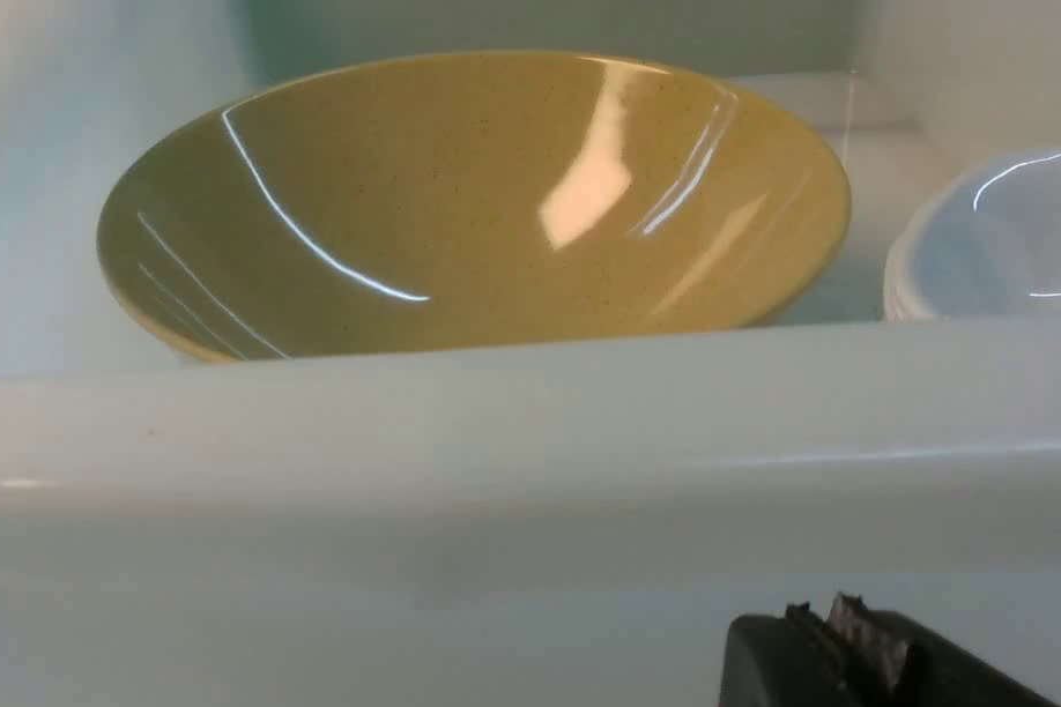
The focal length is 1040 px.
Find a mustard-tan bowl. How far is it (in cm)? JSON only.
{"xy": [484, 198], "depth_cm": 38.7}
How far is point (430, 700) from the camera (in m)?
0.174
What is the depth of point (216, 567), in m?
0.123
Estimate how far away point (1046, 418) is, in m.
0.118
